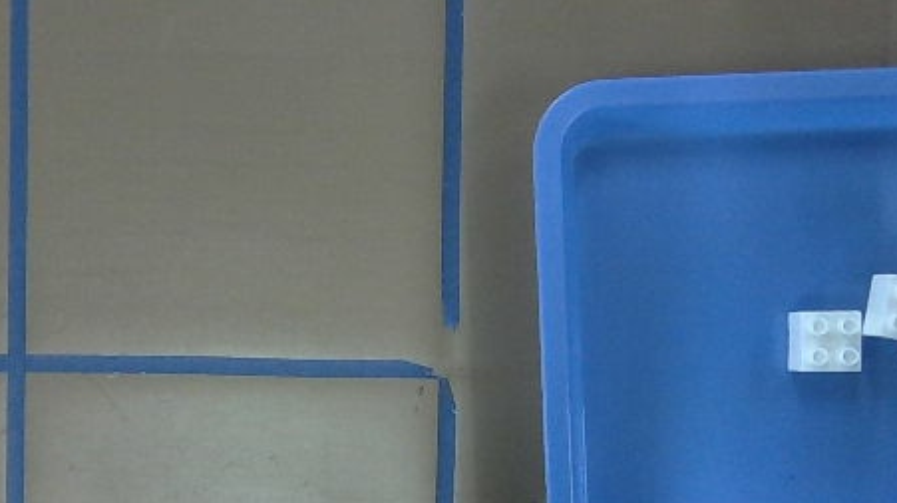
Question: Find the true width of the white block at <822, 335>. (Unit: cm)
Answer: Around 3.6cm across.

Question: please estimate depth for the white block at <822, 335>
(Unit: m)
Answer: It's roughly 0.486m from the lens.

